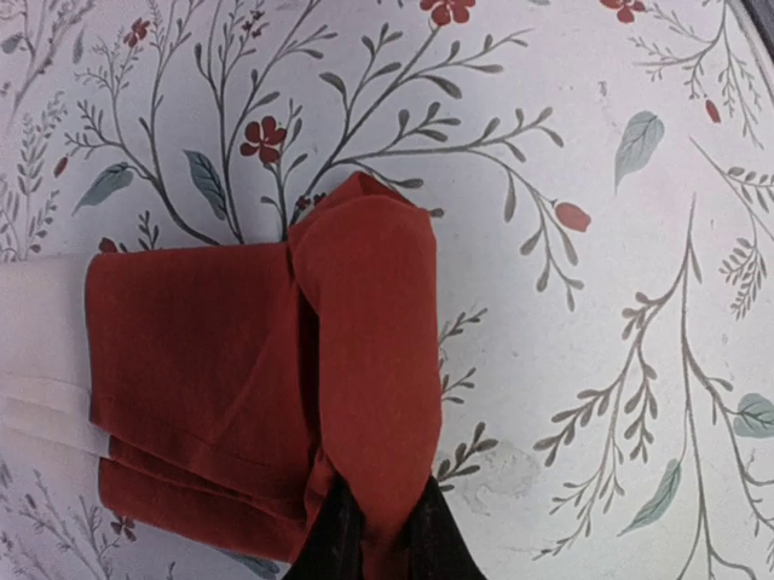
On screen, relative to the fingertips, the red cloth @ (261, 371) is higher.
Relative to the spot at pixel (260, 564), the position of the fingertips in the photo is higher.
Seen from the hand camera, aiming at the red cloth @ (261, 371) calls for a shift up.
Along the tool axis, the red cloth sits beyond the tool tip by 1.9 cm.
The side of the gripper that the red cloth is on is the left.
